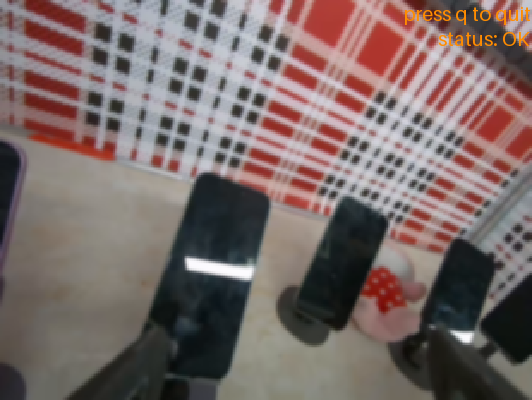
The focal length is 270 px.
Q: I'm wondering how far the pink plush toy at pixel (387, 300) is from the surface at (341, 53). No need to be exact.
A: 40 cm
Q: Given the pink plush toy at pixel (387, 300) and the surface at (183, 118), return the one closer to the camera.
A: the pink plush toy at pixel (387, 300)
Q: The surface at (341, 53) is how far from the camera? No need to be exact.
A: 48 cm
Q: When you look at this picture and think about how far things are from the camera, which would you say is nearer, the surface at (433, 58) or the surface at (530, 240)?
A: the surface at (433, 58)
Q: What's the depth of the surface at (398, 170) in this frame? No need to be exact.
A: 64 cm
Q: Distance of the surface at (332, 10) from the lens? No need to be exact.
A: 43 cm
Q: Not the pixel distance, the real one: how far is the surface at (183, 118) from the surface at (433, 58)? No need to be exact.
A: 49 cm
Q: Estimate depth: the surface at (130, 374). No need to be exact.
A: 8 cm
